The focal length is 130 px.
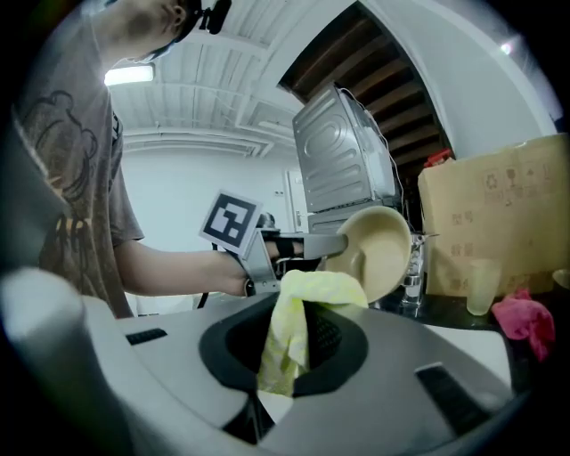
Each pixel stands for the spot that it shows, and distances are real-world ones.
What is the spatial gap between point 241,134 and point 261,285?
2.347m

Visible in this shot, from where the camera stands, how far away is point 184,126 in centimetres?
150.5

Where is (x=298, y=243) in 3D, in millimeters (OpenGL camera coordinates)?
(15, -21, -161)

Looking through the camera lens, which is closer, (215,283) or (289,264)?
(215,283)

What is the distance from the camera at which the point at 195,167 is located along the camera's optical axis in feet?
5.908

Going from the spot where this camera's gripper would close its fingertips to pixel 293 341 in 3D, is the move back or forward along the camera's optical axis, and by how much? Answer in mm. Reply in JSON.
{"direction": "back", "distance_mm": 26}

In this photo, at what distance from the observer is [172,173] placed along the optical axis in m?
1.615

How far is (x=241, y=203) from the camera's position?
0.144m

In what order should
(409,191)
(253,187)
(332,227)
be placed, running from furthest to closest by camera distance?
(253,187), (409,191), (332,227)

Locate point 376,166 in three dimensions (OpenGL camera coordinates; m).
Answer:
(0.452, 0.301, -0.567)

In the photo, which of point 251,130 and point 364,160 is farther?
point 251,130

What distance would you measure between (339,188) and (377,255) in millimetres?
628

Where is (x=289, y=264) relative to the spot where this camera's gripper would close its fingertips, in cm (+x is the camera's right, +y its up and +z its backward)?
(1.3, -0.2, -8.5)

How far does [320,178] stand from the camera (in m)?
0.815

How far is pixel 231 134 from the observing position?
1714 millimetres

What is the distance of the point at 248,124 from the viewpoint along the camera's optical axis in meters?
1.698

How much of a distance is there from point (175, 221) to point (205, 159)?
1.088m

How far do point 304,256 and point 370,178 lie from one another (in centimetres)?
62.7

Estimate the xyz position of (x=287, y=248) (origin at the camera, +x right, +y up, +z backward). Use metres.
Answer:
(0.001, -0.028, -0.162)

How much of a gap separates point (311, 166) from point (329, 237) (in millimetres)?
820

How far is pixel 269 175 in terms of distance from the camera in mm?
2472

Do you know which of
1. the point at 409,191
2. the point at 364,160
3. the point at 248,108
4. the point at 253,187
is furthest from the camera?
the point at 253,187

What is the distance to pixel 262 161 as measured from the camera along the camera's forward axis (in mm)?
2411

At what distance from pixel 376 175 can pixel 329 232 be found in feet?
1.369

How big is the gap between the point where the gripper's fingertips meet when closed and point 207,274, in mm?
94

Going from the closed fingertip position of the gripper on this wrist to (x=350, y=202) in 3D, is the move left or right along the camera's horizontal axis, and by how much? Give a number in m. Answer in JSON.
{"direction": "right", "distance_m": 0.347}
